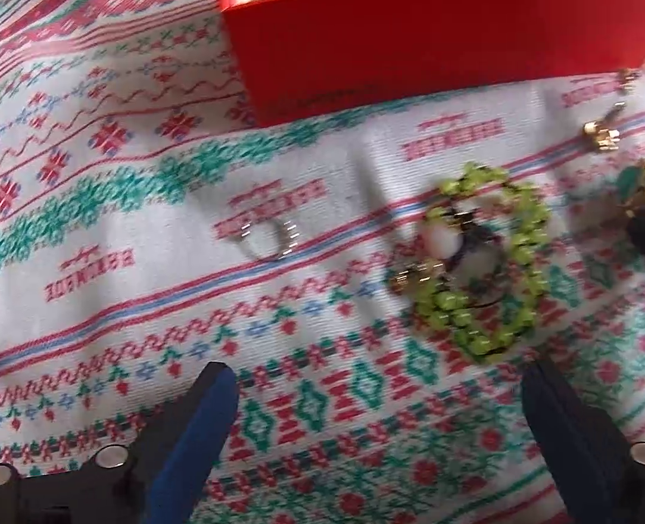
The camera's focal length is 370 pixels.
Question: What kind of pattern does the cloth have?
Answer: Woven red, green and blue folk-style bands

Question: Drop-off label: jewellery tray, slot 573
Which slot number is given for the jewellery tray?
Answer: The jewellery tray slot is number 573.

Question: Please report the distance between the lens and the surface at [466, 304].
Answer: approx. 0.138 m

Question: Let me know the depth of the red box seen at [442, 39].
Answer: approx. 0.139 m

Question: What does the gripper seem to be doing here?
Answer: It seems to be reaching for small pieces of jewellery on a patterned cloth.

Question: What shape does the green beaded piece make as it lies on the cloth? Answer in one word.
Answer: Loop

Question: Which object, the surface at [44, 155] or the surface at [272, 501], has more distance to the camera?
Answer: the surface at [44, 155]

